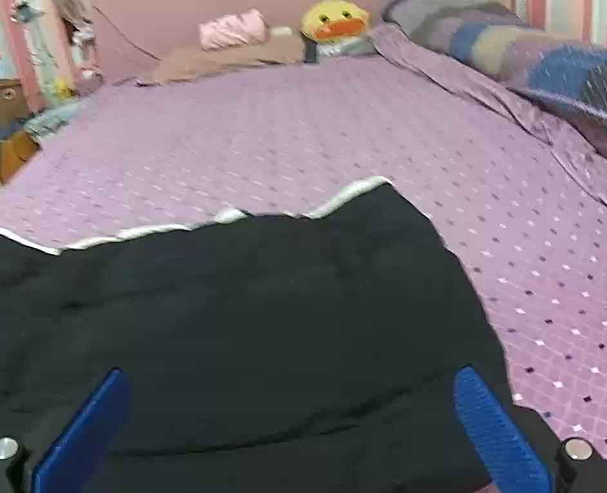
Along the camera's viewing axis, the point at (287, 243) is 13.0 in out.
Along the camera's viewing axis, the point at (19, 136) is 63.8 in out.
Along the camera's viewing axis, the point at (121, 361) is 9.7 in out.
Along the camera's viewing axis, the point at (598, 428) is 10.5 in out.
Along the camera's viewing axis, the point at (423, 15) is 54.7 in out.
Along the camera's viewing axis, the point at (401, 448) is 8.3 in out.
